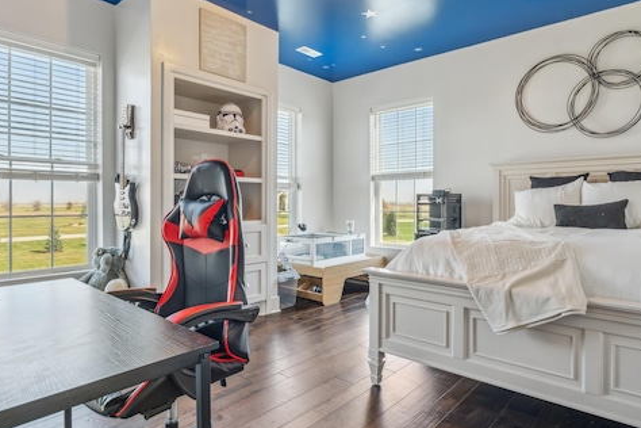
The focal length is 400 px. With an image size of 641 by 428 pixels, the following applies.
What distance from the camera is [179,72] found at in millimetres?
3338

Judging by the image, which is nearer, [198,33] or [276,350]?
[276,350]

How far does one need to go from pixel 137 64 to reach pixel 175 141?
679 mm

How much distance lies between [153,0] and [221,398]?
2.97 metres

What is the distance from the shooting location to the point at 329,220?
5.80 meters

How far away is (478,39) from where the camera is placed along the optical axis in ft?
14.1

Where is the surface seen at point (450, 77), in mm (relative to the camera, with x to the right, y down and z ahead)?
(1533, -1589, 4637)

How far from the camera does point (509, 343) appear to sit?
1953 mm

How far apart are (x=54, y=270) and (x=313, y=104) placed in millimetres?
3614

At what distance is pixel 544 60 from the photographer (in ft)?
13.0

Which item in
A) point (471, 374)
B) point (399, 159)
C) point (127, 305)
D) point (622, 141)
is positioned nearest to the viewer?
point (127, 305)

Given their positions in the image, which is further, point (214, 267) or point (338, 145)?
point (338, 145)

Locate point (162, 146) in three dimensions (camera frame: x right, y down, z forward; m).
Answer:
(-1.27, -0.54, 3.30)

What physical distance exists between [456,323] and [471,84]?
327 cm

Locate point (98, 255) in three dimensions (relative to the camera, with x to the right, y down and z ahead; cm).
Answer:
(-187, 35, 343)

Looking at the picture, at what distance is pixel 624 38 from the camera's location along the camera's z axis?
3507 mm

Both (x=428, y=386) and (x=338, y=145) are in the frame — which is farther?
(x=338, y=145)

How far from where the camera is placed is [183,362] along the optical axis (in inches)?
38.3

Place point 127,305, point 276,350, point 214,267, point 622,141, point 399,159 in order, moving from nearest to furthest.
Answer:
1. point 127,305
2. point 214,267
3. point 276,350
4. point 622,141
5. point 399,159

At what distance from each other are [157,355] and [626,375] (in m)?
1.87

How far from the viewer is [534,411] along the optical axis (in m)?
2.07

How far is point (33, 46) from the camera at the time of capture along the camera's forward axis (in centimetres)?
322

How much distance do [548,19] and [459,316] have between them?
3312mm
